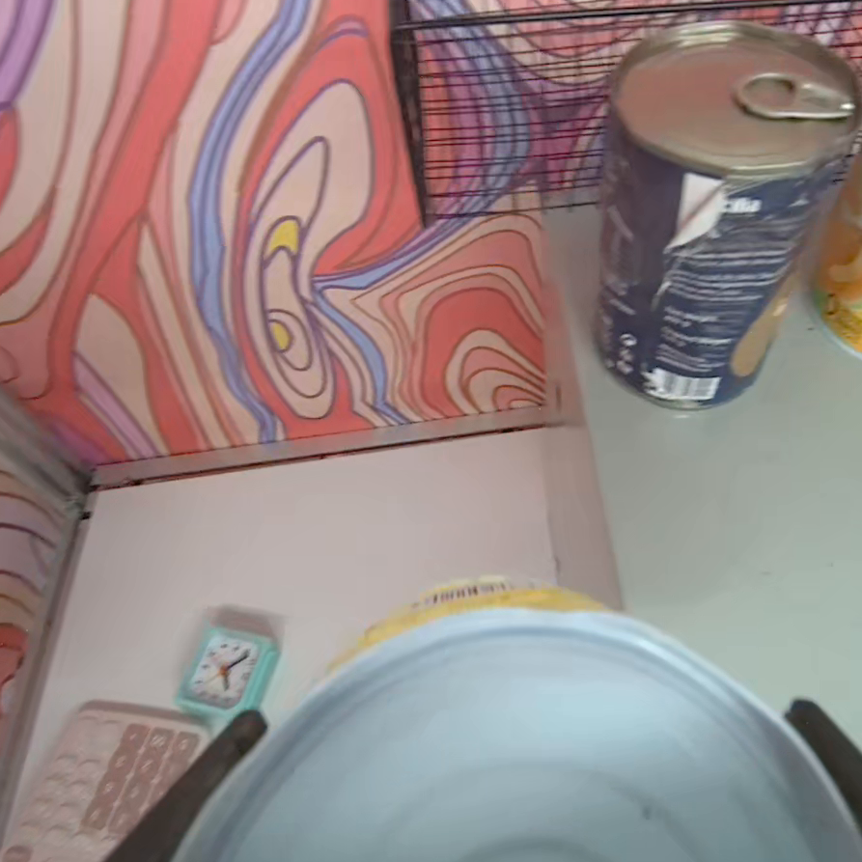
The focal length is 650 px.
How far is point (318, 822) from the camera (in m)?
0.07
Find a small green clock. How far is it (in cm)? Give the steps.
Position in the image: (224, 684)
Opposite edges: (194, 660), (265, 690)
Size in pixels = sqrt((265 - 194)**2 + (690 - 660)**2) = 77 px
Actual size ~ 6.6 cm
Distance from the camera = focal length * actual size / size in pixels = 650 * 6.6 / 77 = 55.7 cm
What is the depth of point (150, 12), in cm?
39.3
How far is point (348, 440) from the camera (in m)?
0.69
